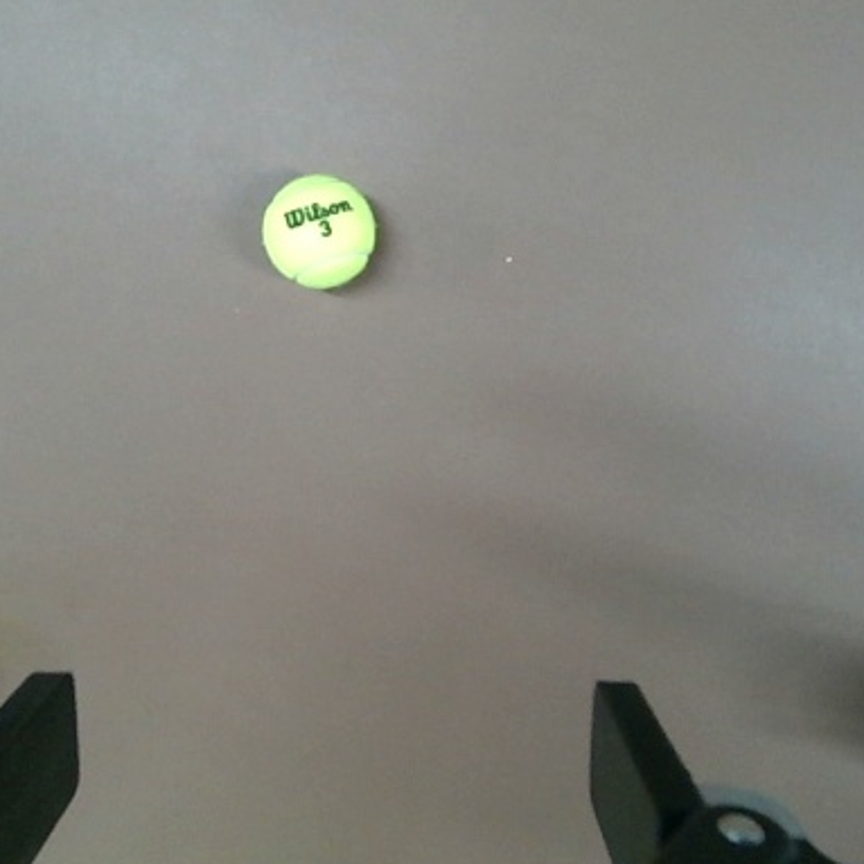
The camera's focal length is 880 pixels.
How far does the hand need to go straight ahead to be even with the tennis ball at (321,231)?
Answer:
In the pointing direction, the distance still to close between the jaws and the tennis ball at (321,231) is 36.6 cm.
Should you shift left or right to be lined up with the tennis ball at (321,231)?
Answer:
To reach the tennis ball at (321,231), the hand has to go left.
